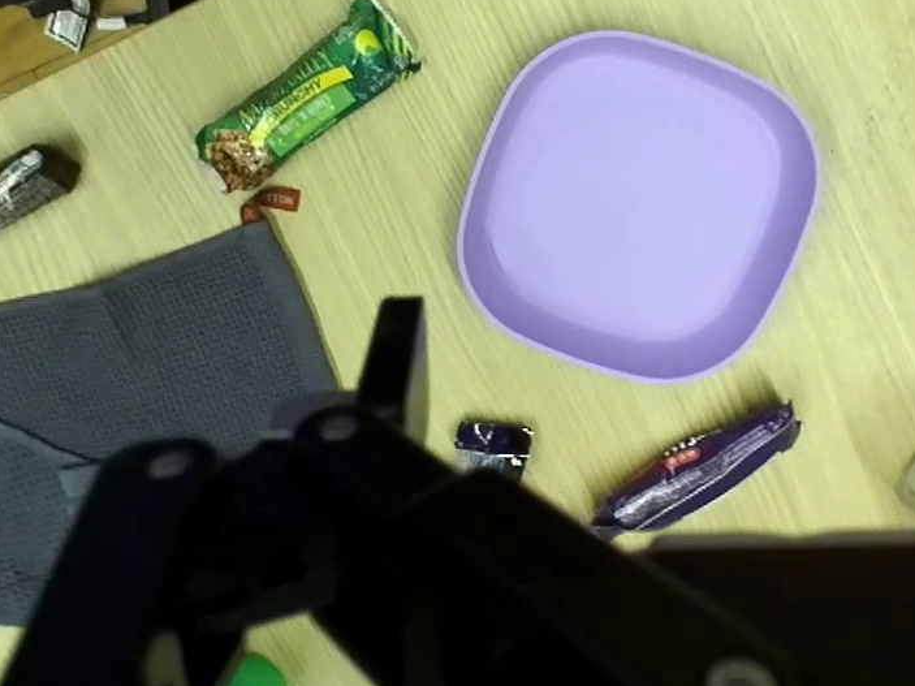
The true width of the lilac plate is 7.4 inches.
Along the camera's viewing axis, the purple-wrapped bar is 22.0 inches out.
